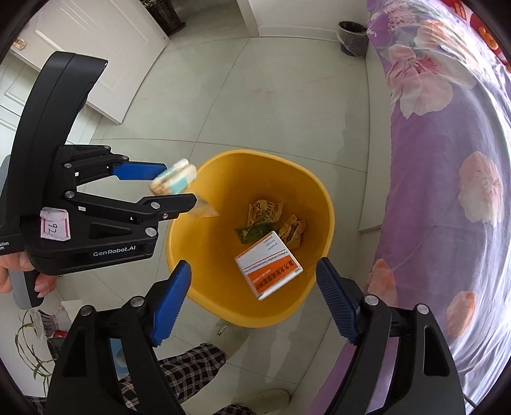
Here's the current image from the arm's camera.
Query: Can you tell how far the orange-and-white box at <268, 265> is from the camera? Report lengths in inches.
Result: Approx. 7.3 in
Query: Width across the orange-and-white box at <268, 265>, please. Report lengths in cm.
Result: Approx. 5.0 cm
